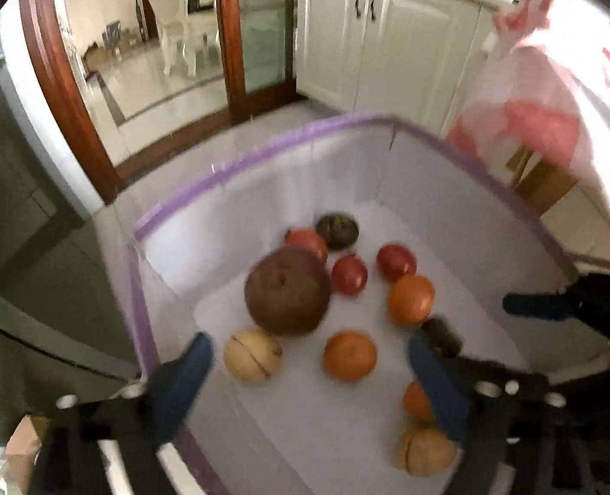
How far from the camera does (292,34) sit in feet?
3.311

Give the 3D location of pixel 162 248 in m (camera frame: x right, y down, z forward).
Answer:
(-0.093, 0.000, 0.157)

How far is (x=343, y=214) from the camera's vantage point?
253 millimetres

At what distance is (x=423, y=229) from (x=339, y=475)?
0.241 meters

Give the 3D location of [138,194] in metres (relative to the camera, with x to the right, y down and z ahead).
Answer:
(-0.682, -0.225, 0.933)

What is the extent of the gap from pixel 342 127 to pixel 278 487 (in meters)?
0.254

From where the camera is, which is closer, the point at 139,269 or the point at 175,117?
the point at 139,269

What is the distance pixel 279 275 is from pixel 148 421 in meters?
0.114

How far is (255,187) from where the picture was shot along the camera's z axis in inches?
7.35

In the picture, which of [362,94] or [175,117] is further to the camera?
[175,117]

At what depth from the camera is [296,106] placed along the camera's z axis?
128.1cm

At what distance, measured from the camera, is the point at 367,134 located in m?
0.211

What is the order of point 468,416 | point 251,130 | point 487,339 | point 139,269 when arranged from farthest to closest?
point 251,130
point 487,339
point 139,269
point 468,416

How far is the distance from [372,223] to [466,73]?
0.695 meters

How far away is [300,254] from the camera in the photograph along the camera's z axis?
6.80 inches

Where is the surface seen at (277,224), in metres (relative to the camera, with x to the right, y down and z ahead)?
(-0.024, -0.020, 0.229)

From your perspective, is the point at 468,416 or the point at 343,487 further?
the point at 343,487

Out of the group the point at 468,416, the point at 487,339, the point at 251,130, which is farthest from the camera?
the point at 251,130

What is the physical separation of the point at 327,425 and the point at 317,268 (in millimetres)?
121

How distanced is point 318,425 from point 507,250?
210 millimetres

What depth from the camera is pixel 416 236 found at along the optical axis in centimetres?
26.8

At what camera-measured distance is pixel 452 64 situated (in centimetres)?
57.1

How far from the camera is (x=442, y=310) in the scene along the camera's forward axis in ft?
0.731
